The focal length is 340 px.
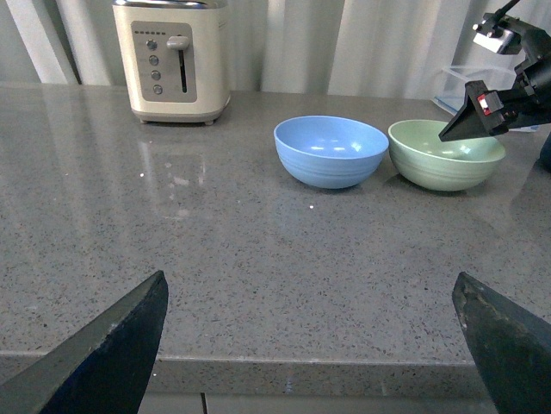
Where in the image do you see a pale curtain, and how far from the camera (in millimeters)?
(293,43), 736 millimeters

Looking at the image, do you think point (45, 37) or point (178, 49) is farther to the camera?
point (45, 37)

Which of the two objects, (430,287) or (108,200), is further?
(108,200)

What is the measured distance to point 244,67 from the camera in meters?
0.784

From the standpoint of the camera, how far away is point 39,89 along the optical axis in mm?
745

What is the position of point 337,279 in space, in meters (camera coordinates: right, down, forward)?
(0.051, 0.055, 0.284)

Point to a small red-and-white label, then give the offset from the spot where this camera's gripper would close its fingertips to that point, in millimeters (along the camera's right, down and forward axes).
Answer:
(484, 103), offset (217, -138, 267)

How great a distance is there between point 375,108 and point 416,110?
0.086 meters

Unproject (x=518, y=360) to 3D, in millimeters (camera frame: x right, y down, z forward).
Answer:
(55, 33, 77)

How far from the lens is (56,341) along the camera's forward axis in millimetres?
224

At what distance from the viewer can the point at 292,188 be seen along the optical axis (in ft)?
1.346

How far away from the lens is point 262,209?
36.9cm

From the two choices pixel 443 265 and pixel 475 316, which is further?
pixel 443 265

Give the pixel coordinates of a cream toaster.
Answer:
[172, 61]

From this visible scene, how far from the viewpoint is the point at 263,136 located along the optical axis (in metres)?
0.549

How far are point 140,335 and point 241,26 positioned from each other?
78.1 centimetres

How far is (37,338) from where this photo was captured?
0.738 ft

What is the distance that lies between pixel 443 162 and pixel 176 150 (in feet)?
1.145

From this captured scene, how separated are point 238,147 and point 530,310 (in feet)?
1.281

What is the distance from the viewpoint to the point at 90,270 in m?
0.281
